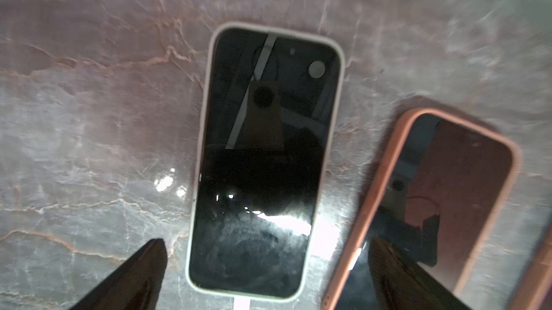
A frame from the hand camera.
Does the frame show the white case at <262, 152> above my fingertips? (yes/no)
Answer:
yes
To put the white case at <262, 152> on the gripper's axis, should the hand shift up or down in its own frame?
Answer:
up
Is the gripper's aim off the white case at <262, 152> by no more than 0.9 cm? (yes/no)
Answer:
no
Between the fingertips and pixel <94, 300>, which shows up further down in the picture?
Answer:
pixel <94, 300>
